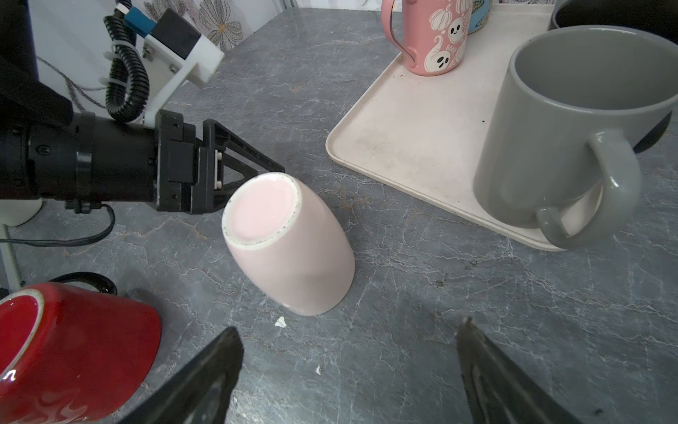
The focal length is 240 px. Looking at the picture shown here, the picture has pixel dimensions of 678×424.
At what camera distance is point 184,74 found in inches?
7.36

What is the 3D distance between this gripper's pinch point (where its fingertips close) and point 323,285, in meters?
0.082

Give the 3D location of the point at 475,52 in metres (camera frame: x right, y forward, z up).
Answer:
(0.187, 0.353, 0.208)

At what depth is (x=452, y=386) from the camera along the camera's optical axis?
0.165 meters

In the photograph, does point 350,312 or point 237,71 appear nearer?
point 350,312

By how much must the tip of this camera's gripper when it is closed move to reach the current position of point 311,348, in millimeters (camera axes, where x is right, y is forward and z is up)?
(-29, 101, -60)

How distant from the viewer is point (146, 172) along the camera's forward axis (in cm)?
17.3

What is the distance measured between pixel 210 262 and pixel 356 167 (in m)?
0.188

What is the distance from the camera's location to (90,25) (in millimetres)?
419

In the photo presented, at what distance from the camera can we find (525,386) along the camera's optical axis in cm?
6.9

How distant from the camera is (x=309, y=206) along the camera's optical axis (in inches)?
5.79

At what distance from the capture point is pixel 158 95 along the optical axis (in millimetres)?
184

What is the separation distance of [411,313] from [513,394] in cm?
12.9

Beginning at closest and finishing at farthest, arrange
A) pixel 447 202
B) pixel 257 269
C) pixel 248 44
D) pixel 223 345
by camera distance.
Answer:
pixel 223 345 → pixel 257 269 → pixel 447 202 → pixel 248 44

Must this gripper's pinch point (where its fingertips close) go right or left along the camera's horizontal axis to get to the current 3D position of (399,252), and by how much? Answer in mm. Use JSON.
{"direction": "right", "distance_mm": 49}

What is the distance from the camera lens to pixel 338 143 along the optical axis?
311mm

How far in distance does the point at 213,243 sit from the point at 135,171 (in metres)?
0.122

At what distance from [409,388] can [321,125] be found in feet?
0.976

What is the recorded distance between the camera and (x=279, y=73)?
17.84 inches

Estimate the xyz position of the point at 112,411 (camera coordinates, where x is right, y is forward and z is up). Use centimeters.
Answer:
(-19.5, 19.8, -16.0)

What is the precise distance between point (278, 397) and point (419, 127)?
11.43 inches

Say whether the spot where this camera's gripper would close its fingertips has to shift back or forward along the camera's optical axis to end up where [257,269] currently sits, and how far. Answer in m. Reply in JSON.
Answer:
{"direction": "forward", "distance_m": 0.047}

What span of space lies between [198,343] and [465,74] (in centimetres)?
42.9

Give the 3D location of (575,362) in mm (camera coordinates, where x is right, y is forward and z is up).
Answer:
(150, 158, -99)

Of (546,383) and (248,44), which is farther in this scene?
(248,44)

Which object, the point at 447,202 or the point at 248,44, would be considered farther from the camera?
the point at 248,44

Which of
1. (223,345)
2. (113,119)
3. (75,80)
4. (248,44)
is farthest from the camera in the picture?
(248,44)
